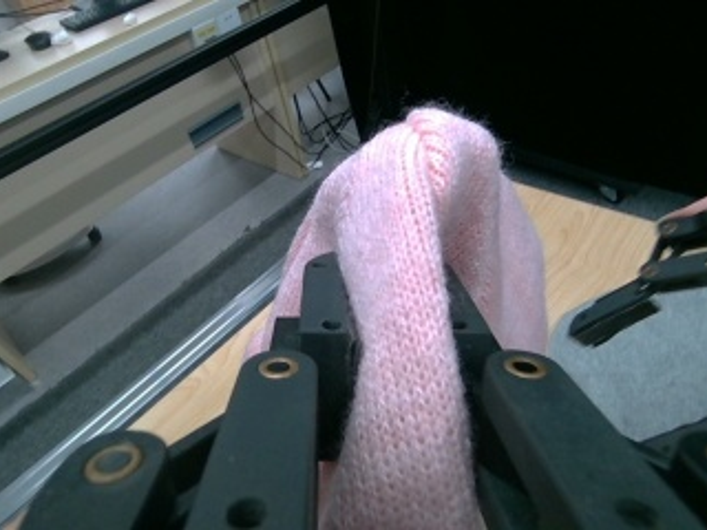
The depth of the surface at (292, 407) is 6.3 centimetres.
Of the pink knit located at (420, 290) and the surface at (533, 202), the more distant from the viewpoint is the surface at (533, 202).
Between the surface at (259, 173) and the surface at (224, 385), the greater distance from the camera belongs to the surface at (259, 173).
